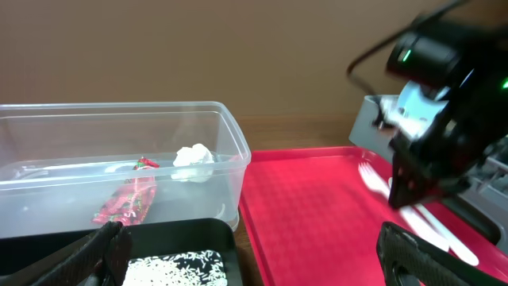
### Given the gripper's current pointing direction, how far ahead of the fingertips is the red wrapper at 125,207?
about 12.9 centimeters

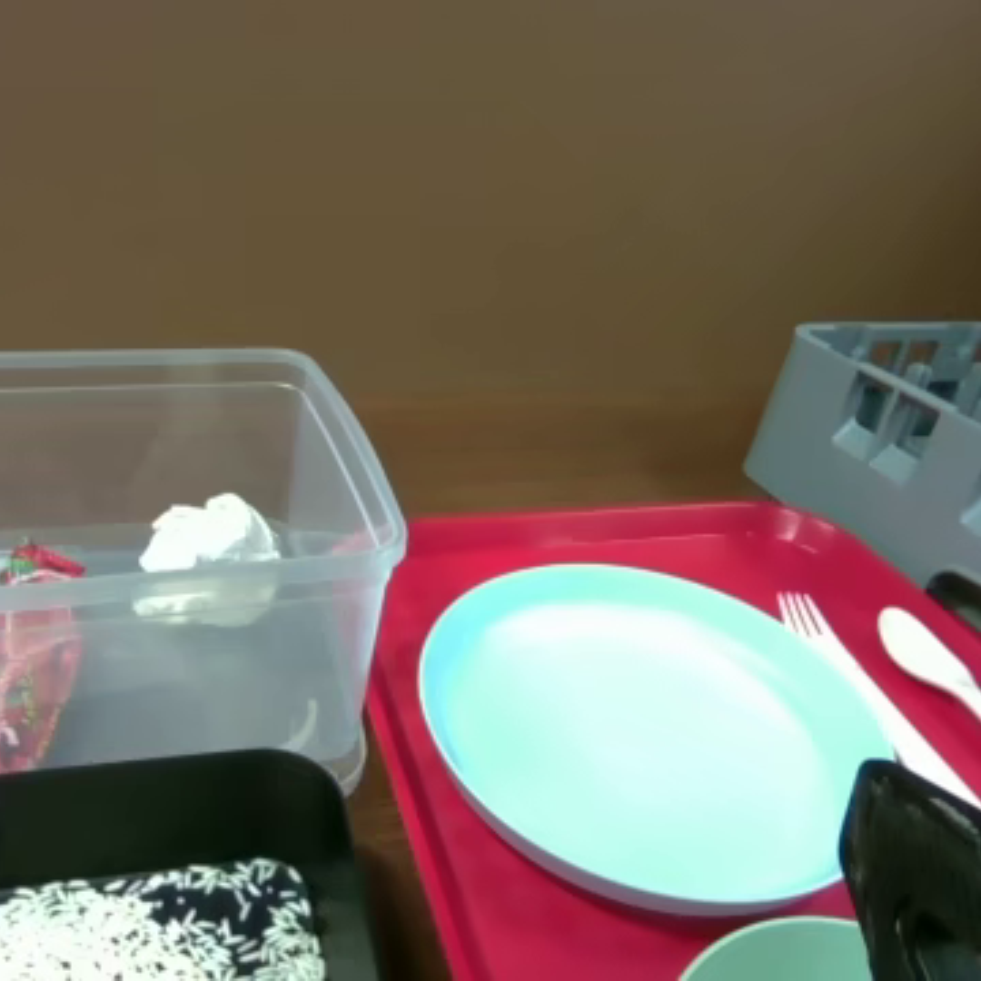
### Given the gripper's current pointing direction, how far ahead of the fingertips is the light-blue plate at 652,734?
about 20.6 centimeters

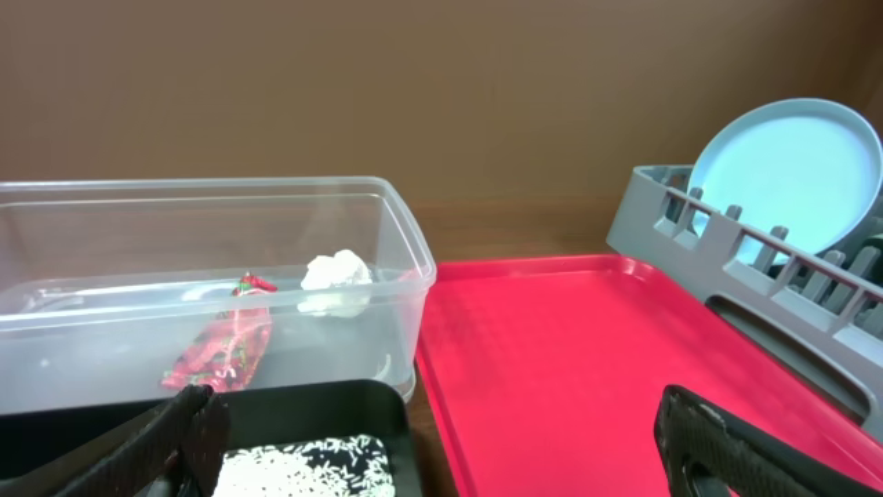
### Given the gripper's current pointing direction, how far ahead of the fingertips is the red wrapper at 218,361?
about 12.9 centimeters

